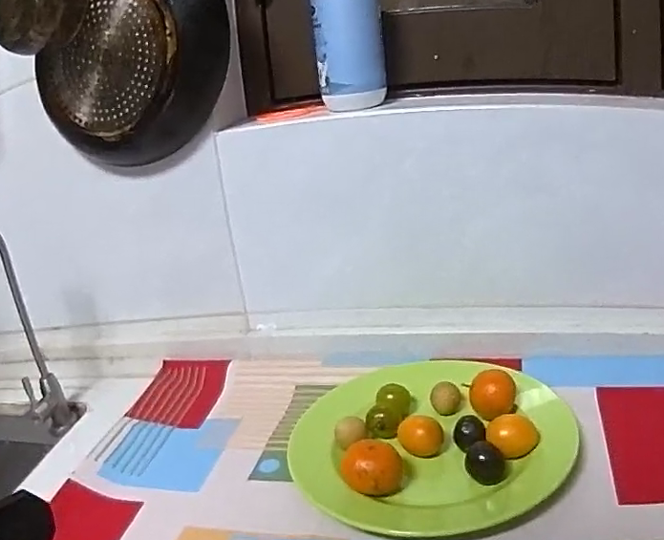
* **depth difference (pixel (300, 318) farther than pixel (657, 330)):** 114 millimetres
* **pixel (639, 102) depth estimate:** 457 millimetres
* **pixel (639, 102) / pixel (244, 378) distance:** 455 millimetres
